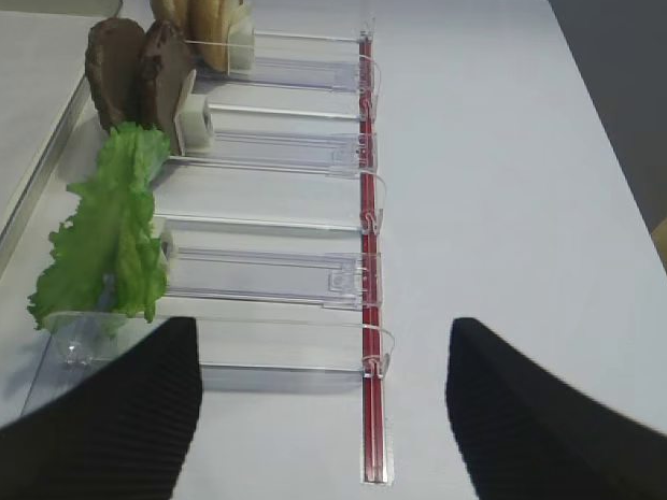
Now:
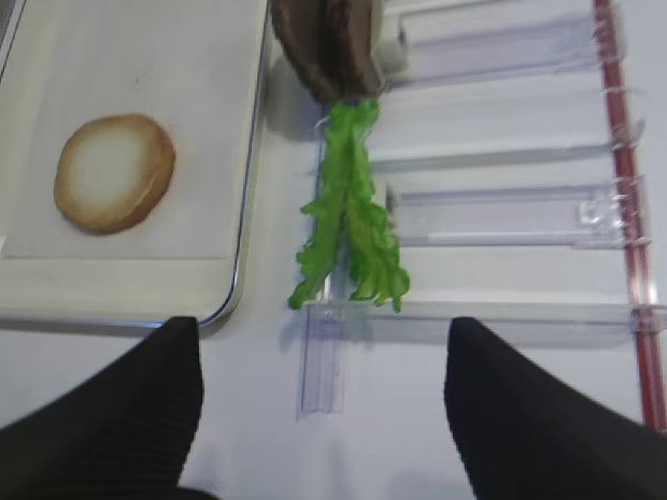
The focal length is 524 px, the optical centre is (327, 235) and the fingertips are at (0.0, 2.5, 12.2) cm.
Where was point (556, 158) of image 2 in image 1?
[319, 236]
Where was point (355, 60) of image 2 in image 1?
[157, 112]
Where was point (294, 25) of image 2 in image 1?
[105, 67]
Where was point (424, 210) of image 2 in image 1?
[199, 264]
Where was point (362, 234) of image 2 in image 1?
[129, 249]
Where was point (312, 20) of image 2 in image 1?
[124, 73]
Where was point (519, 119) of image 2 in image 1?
[294, 203]
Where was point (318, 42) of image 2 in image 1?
[127, 92]
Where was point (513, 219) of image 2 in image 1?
[277, 280]
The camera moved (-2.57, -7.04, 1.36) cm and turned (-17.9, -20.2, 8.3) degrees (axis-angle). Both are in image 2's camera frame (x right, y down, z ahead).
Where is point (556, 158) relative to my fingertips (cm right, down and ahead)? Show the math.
Match in image 1: (319, 236)
Lens distortion: small
Without the rotation = (319, 236) rotated by (17.9, 20.2, -8.3) degrees = (504, 47)
Parallax in y = 47 - 158 = -111 px
Pixels from centre = 47 - 235 = -188 px
Depth = (focal length * move down - pixels from centre * move ahead) / parallax = (524 * (-7.04) - (-188) * 1.36) / (-111) = (-3688.96 - (-255.68)) / (-111) = -3433.28 / (-111) = 30.9 cm
Right of the camera = (x - centre x) * depth / focal length = (556 - 327) * 30.9 / 524 = 13.5 cm
Down from the camera = (y - centre y) * depth / focal length = (158 - 235) * 30.9 / 524 = -4.5 cm
From the fingertips = (right, down, depth) - fingertips = (13.5, -4.5, 30.9) - (0.0, 2.5, 12.2) = (13.5, -7.0, 18.7) cm
Between the fingers? no
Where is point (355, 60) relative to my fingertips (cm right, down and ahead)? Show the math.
Match in image 1: (157, 112)
Lens distortion: small
Without the rotation = (157, 112) rotated by (17.9, 20.2, -8.3) degrees = (310, -53)
Parallax in y = -53 - 60 = -113 px
Pixels from centre = -53 - 235 = -288 px
Depth = (focal length * move down - pixels from centre * move ahead) / parallax = (524 * (-7.04) - (-288) * 1.36) / (-113) = (-3688.96 - (-391.68)) / (-113) = -3297.28 / (-113) = 29.2 cm
Right of the camera = (x - centre x) * depth / focal length = (355 - 327) * 29.2 / 524 = 1.6 cm
Down from the camera = (y - centre y) * depth / focal length = (60 - 235) * 29.2 / 524 = -9.8 cm
From the fingertips = (right, down, depth) - fingertips = (1.6, -9.8, 29.2) - (0.0, 2.5, 12.2) = (1.6, -12.3, 17.0) cm
Between the fingers? no
